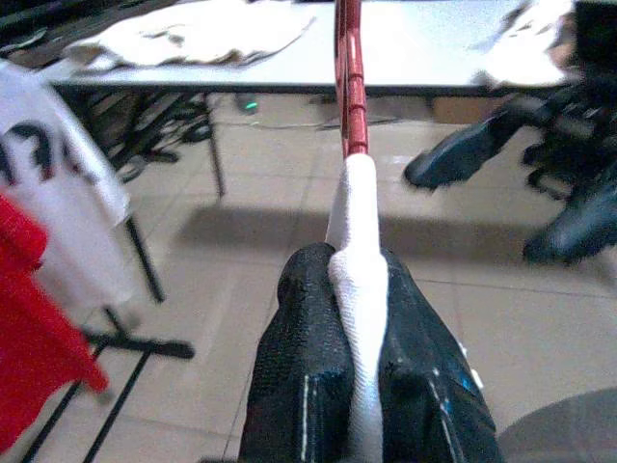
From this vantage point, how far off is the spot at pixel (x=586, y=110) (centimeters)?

It's about 20 centimeters away.

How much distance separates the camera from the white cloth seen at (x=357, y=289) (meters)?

It's about 0.07 meters away.

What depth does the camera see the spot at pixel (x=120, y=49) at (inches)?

About 30 inches from the camera.

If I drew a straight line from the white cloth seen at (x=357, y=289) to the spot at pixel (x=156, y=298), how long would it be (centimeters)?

Just about 124 centimeters.

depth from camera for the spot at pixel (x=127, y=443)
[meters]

Estimated at 0.89 meters.

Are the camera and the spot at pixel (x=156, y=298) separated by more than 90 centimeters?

Yes

